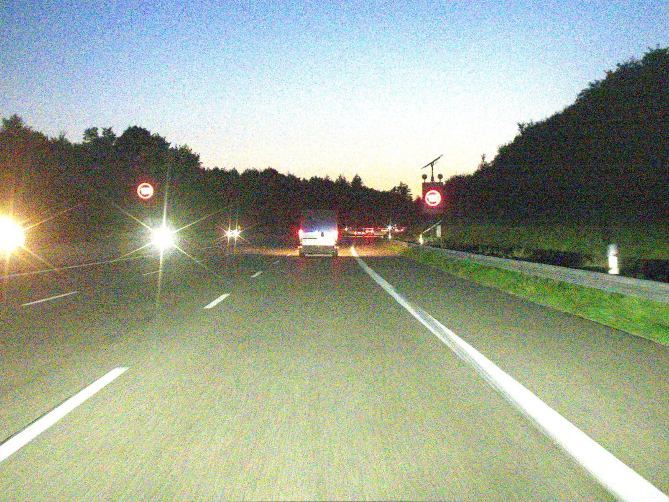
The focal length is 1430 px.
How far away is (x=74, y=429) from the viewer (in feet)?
34.9

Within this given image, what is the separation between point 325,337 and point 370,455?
33.0 feet

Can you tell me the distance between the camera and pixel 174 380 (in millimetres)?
14122

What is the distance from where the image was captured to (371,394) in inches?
513

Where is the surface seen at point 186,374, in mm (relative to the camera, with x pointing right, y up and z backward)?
(-1518, -1260, -14725)

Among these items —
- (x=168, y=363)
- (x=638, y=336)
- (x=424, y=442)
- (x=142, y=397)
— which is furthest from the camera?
(x=638, y=336)

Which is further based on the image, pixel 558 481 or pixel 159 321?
pixel 159 321

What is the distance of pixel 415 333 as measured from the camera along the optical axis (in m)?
20.6

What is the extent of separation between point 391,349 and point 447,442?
309 inches

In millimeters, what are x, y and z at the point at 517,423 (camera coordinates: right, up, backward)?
(1430, -1344, -11219)

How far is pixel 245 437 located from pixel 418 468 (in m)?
1.71

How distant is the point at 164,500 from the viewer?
26.1 ft

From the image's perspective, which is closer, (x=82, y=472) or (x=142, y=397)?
(x=82, y=472)

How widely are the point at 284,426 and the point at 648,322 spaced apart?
1264 centimetres

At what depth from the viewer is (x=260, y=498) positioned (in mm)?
8127

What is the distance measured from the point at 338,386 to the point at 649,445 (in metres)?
3.99

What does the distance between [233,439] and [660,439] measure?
311 cm

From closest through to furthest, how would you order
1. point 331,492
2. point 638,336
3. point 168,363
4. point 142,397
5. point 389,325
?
point 331,492 < point 142,397 < point 168,363 < point 638,336 < point 389,325

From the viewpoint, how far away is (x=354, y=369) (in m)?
15.3

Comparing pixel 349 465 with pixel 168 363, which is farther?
pixel 168 363

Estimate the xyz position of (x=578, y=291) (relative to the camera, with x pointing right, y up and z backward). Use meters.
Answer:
(4.95, -0.82, -29.07)

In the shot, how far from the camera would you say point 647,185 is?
56243 millimetres

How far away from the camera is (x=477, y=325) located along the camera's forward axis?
73.5 feet
